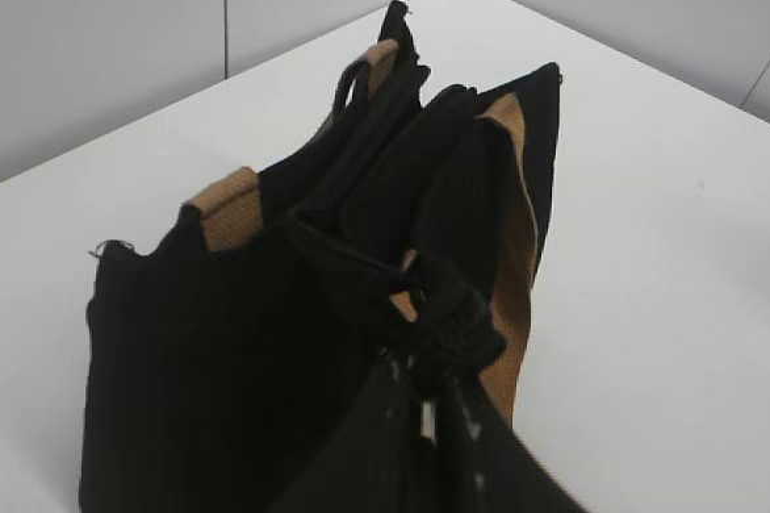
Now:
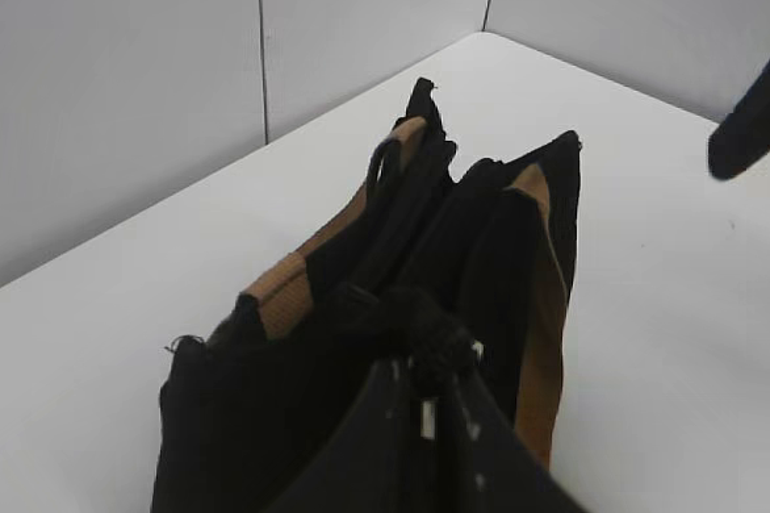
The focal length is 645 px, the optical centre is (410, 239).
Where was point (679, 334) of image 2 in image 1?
[644, 289]
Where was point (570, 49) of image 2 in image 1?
[547, 1]
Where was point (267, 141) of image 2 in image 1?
[226, 76]
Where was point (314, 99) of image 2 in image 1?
[278, 34]
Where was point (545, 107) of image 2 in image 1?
[519, 58]
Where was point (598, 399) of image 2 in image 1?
[561, 350]
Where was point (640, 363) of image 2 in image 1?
[604, 316]
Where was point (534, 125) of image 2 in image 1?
[506, 76]
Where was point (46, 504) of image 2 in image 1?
out of view
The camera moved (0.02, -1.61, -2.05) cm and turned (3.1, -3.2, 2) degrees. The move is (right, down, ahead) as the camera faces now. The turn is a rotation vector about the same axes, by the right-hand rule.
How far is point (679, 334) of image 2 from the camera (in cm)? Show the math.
Same point in image 1: (644, 289)
Lens distortion: small
Corrected for the turn = (644, 289) rotated by (-3.1, 3.2, -2) degrees = (689, 317)
Shift in y = 317 - 334 = -17 px
Pixels from centre = 317 - 239 = 78 px
Depth = (focal length × move down - pixels from centre × move ahead) / shift = (645 × (-1.61) - 78 × (-2.05)) / (-17) = (-1038.45 - (-159.9)) / (-17) = -878.55 / (-17) = 51.7 cm
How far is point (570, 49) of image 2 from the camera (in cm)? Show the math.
Same point in image 1: (547, 1)
Lens distortion: small
Corrected for the turn = (547, 1) rotated by (-3.1, 3.2, -2) degrees = (574, 32)
Shift in y = 32 - 49 = -17 px
Pixels from centre = 32 - 239 = -207 px
Depth = (focal length × move down - pixels from centre × move ahead) / shift = (645 × (-1.61) - (-207) × (-2.05)) / (-17) = (-1038.45 - 424.35) / (-17) = -1462.8 / (-17) = 86.0 cm
